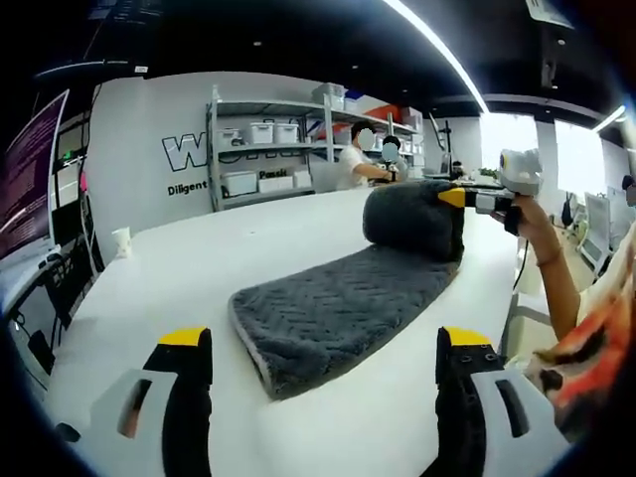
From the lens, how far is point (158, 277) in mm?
320

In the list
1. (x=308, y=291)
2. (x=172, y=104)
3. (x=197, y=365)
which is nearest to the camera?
(x=197, y=365)

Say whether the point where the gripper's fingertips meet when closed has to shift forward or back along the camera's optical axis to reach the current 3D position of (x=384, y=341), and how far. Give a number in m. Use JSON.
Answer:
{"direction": "forward", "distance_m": 0.052}

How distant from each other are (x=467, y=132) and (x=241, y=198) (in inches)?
249.67

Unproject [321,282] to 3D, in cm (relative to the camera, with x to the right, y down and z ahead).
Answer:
(-0.1, 6.0, 28.0)

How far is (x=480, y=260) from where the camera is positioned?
1.022ft

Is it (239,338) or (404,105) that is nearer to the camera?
(239,338)

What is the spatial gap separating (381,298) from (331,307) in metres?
0.059

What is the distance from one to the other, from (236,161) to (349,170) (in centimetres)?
167.8

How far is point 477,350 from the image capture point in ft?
0.225

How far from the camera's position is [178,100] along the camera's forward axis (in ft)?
5.864

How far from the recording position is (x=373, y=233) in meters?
0.401

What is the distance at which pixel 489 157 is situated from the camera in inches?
167.17

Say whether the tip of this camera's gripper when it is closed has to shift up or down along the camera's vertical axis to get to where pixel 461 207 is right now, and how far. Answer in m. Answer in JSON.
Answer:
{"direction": "up", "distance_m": 0.100}

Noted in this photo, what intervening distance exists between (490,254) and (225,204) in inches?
92.75

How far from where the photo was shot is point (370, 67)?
8.654 ft

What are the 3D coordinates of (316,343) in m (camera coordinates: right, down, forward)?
(-0.005, 0.092, 0.169)

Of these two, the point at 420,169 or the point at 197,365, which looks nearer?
the point at 197,365

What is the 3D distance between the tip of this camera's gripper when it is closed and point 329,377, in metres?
0.068

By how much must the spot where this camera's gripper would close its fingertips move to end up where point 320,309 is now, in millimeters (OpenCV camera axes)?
(1, 28, 98)

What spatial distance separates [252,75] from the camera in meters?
2.331

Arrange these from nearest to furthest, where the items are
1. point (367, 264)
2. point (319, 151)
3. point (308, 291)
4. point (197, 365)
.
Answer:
point (197, 365), point (308, 291), point (367, 264), point (319, 151)

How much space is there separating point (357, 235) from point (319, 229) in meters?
0.119

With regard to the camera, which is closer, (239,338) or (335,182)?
(239,338)

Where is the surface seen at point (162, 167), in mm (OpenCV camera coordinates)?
(-1947, -862, 1914)

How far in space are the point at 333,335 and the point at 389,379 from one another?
6.7cm

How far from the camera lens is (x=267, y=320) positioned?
0.204 meters
